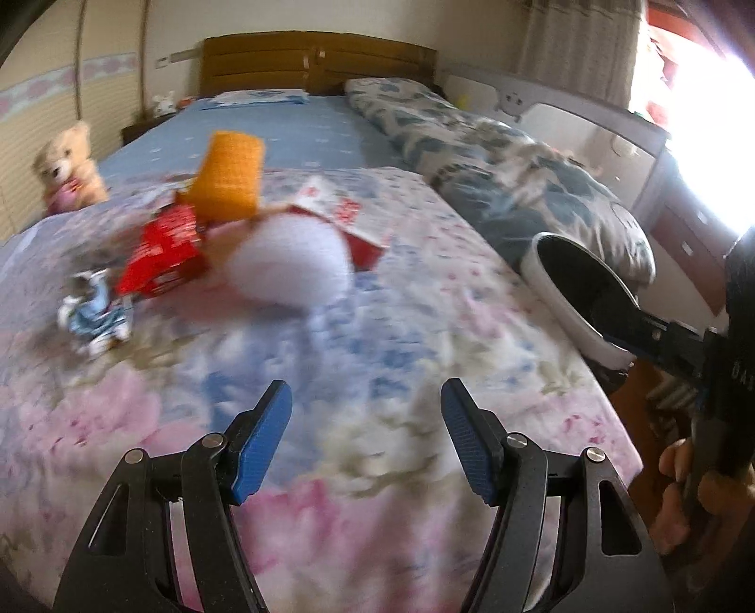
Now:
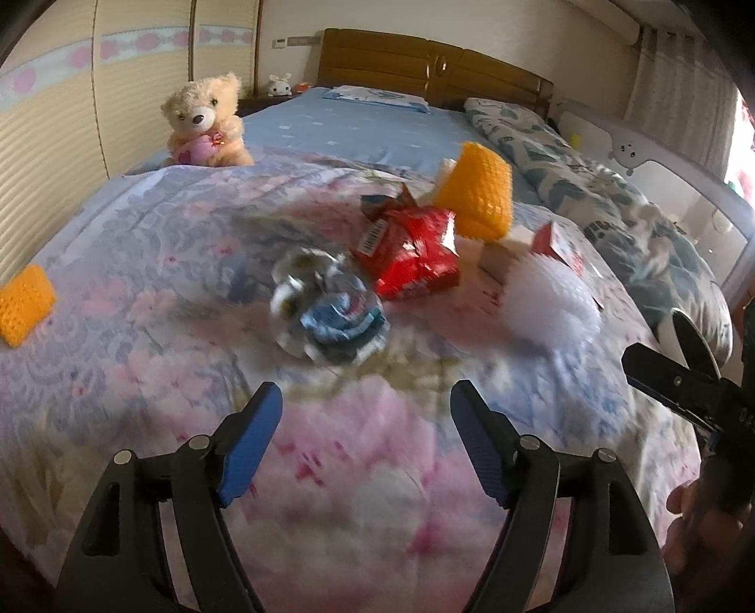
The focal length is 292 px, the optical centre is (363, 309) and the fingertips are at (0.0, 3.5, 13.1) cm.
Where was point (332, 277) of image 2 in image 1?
[94, 289]
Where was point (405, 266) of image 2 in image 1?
[142, 264]
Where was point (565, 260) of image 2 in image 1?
[319, 211]
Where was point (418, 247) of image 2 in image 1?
[154, 244]
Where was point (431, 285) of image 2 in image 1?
[183, 274]
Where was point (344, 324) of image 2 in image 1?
[93, 324]
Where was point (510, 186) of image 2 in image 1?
[259, 161]
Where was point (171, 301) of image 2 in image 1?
[30, 335]
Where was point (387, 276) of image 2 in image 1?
[130, 276]
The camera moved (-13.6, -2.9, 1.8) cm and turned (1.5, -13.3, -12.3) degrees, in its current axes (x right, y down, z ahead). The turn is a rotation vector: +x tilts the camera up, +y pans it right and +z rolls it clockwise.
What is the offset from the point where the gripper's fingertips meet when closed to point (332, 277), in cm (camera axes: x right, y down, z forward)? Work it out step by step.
Match in image 1: (94, 289)
Lens distortion: too large to triangulate
Depth by eye: about 16.4 cm
Right of the camera = (x - centre x) * depth / focal length = (332 - 363) * 16.4 / 292 = -1.7 cm
Down from the camera = (y - centre y) * depth / focal length = (277 - 309) * 16.4 / 292 = -1.8 cm
From the fingertips = (right, down, depth) - fingertips = (-1.7, -1.8, 16.4) - (0.0, 3.5, 13.1) = (-1.7, -5.3, 3.3) cm
Between the fingers? no
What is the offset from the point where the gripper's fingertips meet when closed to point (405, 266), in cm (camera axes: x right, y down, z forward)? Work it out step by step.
Match in image 1: (142, 264)
Lens distortion: too large to triangulate
Depth by eye: about 18.1 cm
Right of the camera = (x - centre x) * depth / focal length = (405 - 363) * 18.1 / 292 = 2.6 cm
Down from the camera = (y - centre y) * depth / focal length = (266 - 309) * 18.1 / 292 = -2.7 cm
From the fingertips = (right, down, depth) - fingertips = (2.6, -2.7, 18.1) - (0.0, 3.5, 13.1) = (2.6, -6.2, 5.0) cm
Between the fingers? no
